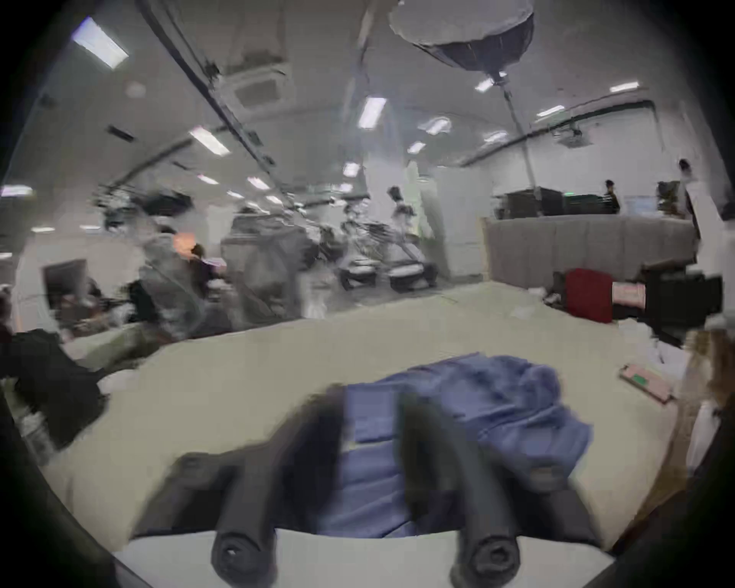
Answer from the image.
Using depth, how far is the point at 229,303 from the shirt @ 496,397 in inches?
56.0 in.
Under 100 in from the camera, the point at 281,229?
Yes.
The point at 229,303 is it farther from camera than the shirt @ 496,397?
Yes.
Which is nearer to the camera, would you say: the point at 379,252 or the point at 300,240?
The point at 300,240.
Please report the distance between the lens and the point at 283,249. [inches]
41.8 in.
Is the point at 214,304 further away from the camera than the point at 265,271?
Yes.
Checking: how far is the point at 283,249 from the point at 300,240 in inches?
4.6 in.
